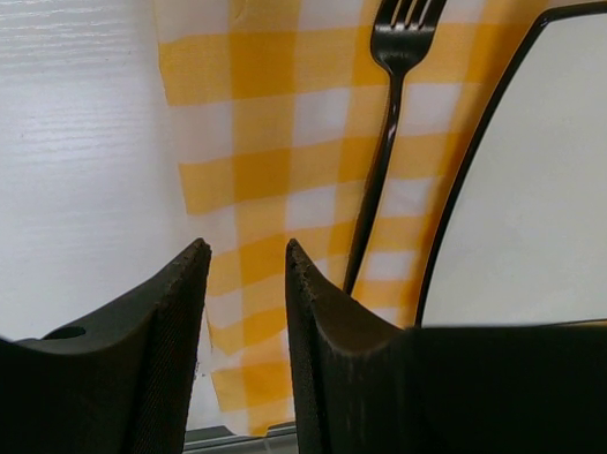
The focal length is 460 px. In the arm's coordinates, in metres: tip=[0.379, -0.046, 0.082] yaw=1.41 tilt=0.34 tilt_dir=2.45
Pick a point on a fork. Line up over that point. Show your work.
Fork: at (395, 65)
Going straight down, the gripper lands at: (225, 164)
Gap right in the picture ≈ 0.072 m
Gap up in the picture ≈ 0.038 m
Picture right, in the arm's axes = (cos(yaw), sin(yaw)) = (cos(1.41), sin(1.41)) = (0.160, 0.987)
Picture up, in the arm's axes = (-sin(yaw), cos(yaw)) = (-0.987, 0.160)
Move = gap right × picture right + gap up × picture up = 0.072 × (0.160, 0.987) + 0.038 × (-0.987, 0.160) = (-0.026, 0.077) m
Target = tip + move = (0.379, -0.046) + (-0.026, 0.077) = (0.353, 0.031) m
Length of the move = √((-0.026)² + 0.077²) = 0.081 m
Lined up before moving (within 0.02 m)? 0.081 ≥ 0.02, so no
